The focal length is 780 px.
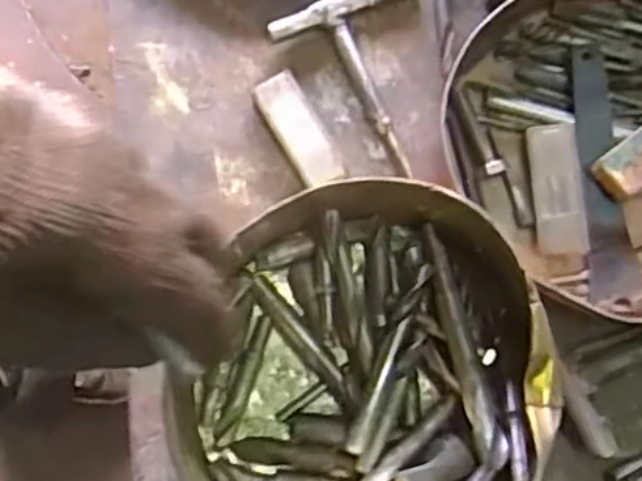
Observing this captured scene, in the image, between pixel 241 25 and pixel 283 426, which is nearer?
pixel 283 426

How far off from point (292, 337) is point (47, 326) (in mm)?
178

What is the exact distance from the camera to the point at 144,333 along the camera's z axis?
0.958 feet

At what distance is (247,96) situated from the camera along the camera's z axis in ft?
1.561

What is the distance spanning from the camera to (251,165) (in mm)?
469

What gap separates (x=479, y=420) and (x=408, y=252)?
9.8 cm

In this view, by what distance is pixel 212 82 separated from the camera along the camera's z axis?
1.574ft

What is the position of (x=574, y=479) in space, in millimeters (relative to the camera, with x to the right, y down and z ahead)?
(141, 133, 426)

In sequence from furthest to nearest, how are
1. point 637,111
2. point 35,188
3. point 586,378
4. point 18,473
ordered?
1. point 18,473
2. point 637,111
3. point 586,378
4. point 35,188

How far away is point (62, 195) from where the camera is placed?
0.256 meters

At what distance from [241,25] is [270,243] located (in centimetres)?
14.5

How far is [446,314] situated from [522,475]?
0.089 metres

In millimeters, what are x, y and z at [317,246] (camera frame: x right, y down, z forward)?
(-2, 3, 432)

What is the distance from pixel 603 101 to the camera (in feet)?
1.463

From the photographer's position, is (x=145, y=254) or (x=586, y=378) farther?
(x=586, y=378)

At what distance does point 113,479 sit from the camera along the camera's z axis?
3.579ft

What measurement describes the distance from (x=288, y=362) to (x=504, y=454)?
0.131 meters

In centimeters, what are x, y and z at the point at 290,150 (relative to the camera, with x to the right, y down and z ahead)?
(-1.8, -5.3, 45.9)

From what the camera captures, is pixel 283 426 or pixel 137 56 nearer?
pixel 283 426

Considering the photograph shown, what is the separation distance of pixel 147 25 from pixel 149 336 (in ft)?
0.870

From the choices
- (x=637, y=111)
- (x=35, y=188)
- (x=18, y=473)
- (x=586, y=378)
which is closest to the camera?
(x=35, y=188)

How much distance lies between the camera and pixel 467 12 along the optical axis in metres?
0.479

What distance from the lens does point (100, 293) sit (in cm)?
27.0
